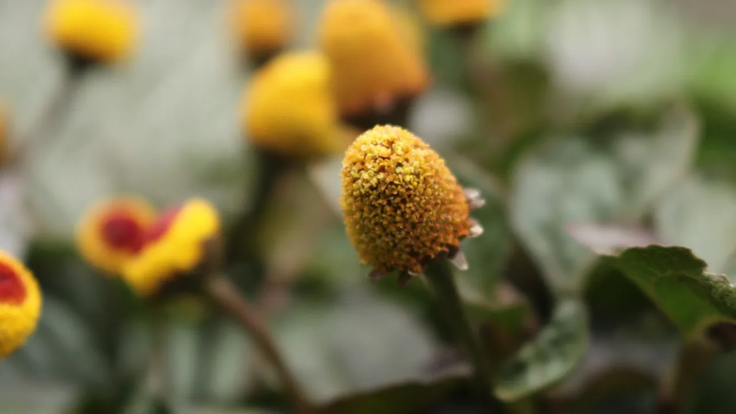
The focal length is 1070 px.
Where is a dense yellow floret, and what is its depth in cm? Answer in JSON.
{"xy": [400, 201], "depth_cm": 14.0}
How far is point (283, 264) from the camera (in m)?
0.230
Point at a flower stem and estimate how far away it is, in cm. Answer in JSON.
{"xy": [462, 329], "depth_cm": 15.5}
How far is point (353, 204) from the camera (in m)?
0.141
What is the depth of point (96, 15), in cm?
23.0
